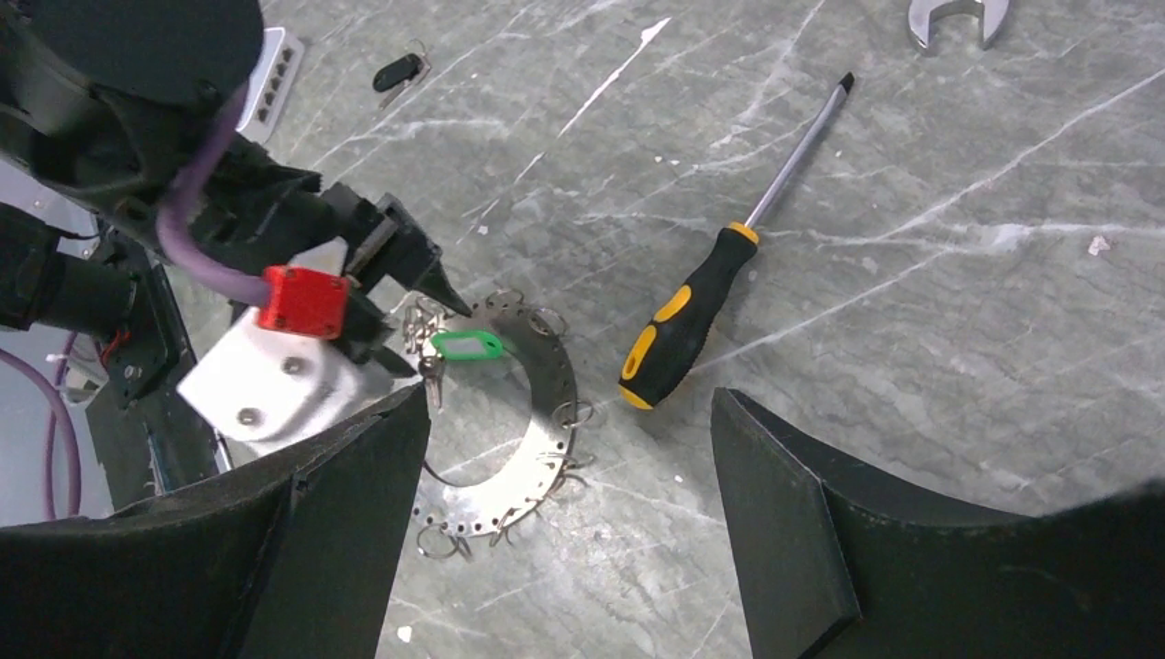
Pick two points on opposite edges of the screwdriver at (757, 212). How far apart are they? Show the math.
Actual size ~ 20.3 cm
Edges: (630, 403), (851, 73)
Apparent size = sqrt((851 - 630)**2 + (403 - 73)**2) = 397 px
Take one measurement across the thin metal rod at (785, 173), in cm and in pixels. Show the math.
Actual size ~ 9.6 cm
Edges: (750, 227), (852, 75)
Apparent size = sqrt((852 - 750)**2 + (227 - 75)**2) = 183 px
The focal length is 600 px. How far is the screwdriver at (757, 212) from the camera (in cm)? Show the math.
Distance = focal length * actual size / apparent size = 600 * 20.3 / 397 = 30.7 cm
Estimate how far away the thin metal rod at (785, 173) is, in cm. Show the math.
Distance = focal length * actual size / apparent size = 600 * 9.6 / 183 = 31.5 cm
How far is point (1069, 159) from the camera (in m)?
0.256
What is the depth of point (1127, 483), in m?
0.220
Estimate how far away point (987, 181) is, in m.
0.268
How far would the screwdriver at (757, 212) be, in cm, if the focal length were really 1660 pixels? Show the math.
Distance = focal length * actual size / apparent size = 1660 * 20.3 / 397 = 84.9 cm
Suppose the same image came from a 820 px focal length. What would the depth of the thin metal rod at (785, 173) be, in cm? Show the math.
Distance = focal length * actual size / apparent size = 820 * 9.6 / 183 = 43.0 cm
